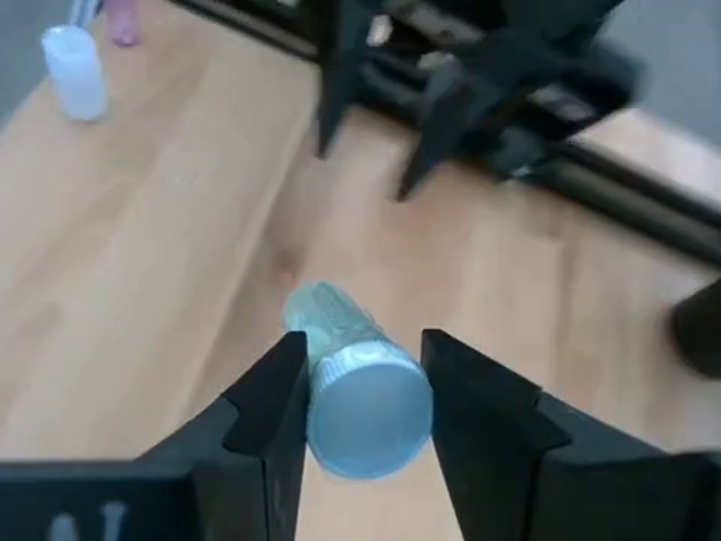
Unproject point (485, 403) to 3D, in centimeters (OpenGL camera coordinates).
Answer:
(1.9, -2.0, -7.4)

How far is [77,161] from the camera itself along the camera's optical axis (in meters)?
0.33

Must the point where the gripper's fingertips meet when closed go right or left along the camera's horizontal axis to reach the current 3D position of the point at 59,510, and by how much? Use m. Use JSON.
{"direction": "left", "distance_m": 0.024}

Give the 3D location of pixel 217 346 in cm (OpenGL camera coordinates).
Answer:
(-10.8, -5.7, -35.7)

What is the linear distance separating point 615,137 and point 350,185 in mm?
351

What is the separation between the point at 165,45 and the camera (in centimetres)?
39.9

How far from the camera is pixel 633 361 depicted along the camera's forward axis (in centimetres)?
48.0

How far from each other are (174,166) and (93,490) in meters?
0.36

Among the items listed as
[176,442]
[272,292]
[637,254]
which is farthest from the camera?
[637,254]

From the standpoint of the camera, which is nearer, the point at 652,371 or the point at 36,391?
the point at 36,391

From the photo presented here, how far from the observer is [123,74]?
374 millimetres

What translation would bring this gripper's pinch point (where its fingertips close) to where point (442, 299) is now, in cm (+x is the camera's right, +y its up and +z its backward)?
(6.9, -0.8, -32.9)

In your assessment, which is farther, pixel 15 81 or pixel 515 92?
pixel 15 81

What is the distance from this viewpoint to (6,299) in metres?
0.28

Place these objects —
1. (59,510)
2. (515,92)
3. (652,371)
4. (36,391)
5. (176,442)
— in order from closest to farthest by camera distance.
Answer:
(59,510) < (176,442) < (515,92) < (36,391) < (652,371)

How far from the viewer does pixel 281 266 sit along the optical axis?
401 mm

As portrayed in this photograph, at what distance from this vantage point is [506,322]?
451 mm

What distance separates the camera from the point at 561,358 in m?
0.45

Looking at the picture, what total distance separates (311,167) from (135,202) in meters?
0.17

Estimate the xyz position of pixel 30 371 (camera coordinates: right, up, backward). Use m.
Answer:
(-0.194, -0.060, -0.271)

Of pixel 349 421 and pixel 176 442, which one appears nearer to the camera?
pixel 176 442

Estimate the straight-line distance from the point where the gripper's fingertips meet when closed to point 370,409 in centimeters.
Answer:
1.9

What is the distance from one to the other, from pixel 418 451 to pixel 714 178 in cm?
69.2

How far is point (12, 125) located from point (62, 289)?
0.13m

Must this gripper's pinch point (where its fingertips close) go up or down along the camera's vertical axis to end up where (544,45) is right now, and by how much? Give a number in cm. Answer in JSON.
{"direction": "up", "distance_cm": 10.5}

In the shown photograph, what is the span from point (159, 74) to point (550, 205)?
15.91 inches

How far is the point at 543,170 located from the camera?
52.5 centimetres
